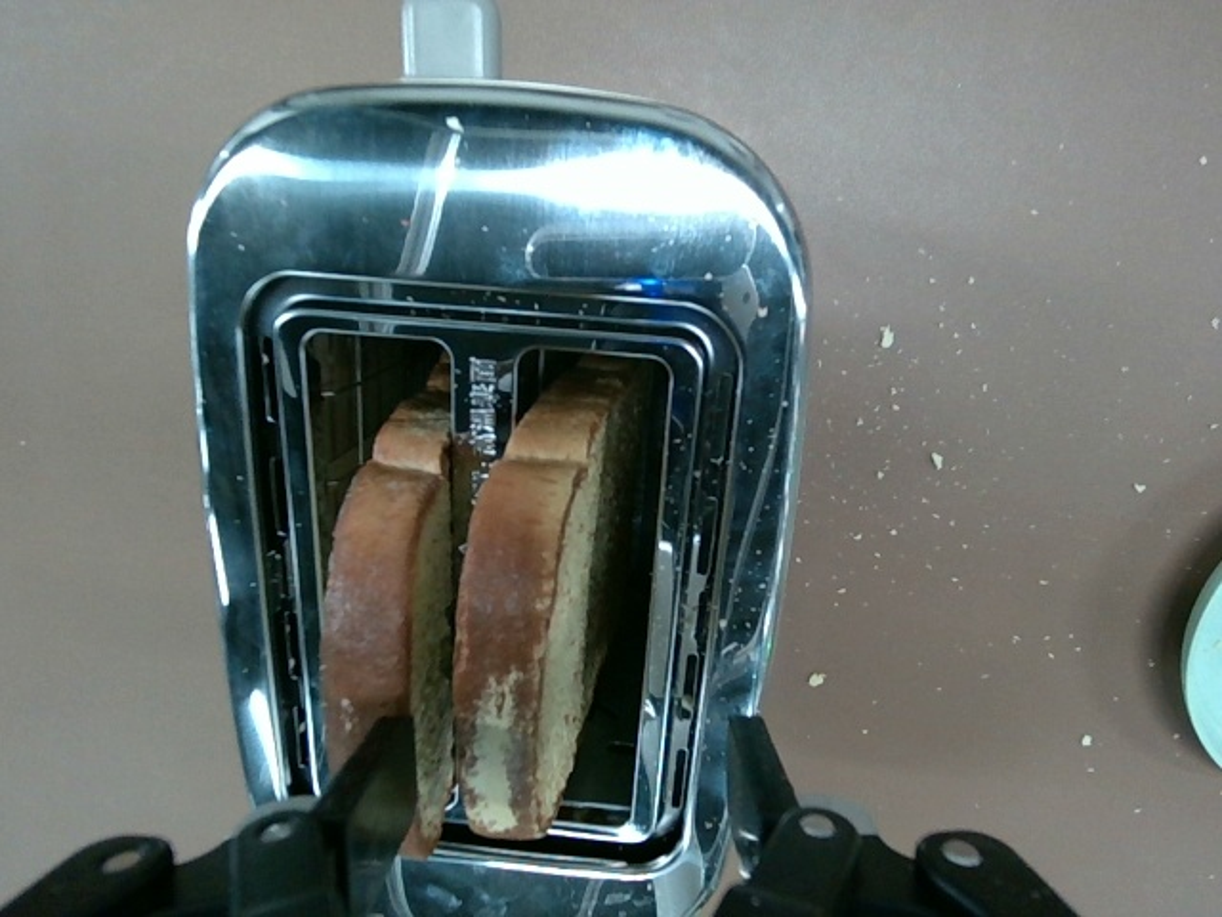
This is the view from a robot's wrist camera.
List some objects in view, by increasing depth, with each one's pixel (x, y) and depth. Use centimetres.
bread slice: [550, 522], 14.8 cm
bread slice: [386, 644], 15.3 cm
silver metal toaster: [344, 243], 16.5 cm

